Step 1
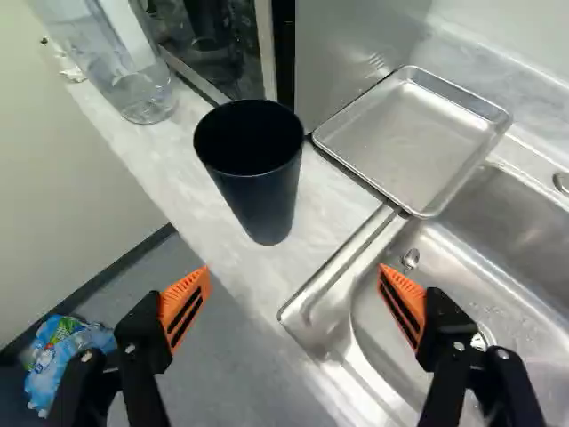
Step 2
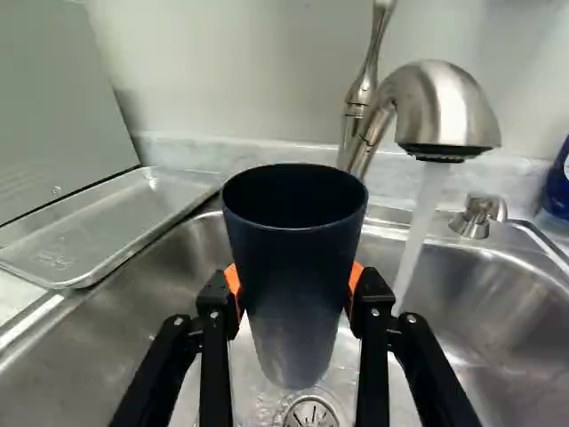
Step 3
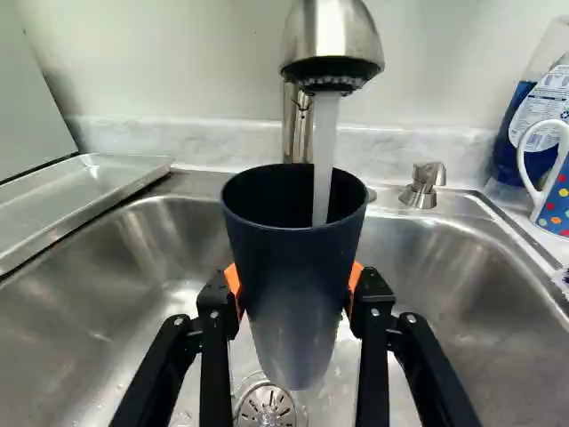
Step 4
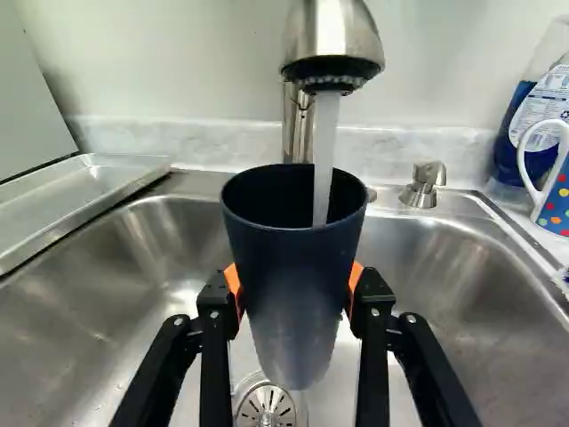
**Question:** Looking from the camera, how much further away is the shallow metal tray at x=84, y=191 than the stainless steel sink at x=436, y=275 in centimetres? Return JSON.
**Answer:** {"value_cm": 6.0}

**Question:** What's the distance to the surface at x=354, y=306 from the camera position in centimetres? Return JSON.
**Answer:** {"value_cm": 13.4}

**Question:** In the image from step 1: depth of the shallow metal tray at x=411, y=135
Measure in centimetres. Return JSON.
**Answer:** {"value_cm": 40.0}

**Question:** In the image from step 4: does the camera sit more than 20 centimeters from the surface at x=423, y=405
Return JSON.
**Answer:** {"value": false}

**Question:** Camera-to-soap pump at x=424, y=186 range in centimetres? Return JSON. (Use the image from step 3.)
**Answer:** {"value_cm": 31.4}

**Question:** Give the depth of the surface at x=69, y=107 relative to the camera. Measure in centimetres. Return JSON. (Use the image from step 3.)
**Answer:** {"value_cm": 46.3}

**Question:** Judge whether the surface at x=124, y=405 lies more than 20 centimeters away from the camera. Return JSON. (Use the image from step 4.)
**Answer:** {"value": false}

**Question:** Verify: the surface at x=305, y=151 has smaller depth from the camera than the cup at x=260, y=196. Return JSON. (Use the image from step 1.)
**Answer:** {"value": false}

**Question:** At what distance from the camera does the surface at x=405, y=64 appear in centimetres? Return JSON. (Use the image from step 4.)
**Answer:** {"value_cm": 33.3}

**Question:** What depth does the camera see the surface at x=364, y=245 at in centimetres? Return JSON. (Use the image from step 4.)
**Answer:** {"value_cm": 33.4}

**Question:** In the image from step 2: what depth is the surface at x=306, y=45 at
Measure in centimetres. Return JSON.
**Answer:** {"value_cm": 35.5}

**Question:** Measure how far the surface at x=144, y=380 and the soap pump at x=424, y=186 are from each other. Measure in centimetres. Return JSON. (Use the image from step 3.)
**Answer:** {"value_cm": 36.4}

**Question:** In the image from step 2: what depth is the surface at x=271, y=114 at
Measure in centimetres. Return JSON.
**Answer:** {"value_cm": 43.0}

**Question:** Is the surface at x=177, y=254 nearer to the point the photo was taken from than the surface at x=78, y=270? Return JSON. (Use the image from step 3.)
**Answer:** {"value": false}

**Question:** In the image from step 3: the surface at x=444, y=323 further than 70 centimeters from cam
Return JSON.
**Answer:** {"value": false}

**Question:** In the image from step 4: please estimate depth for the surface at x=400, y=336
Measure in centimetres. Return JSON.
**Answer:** {"value_cm": 11.5}

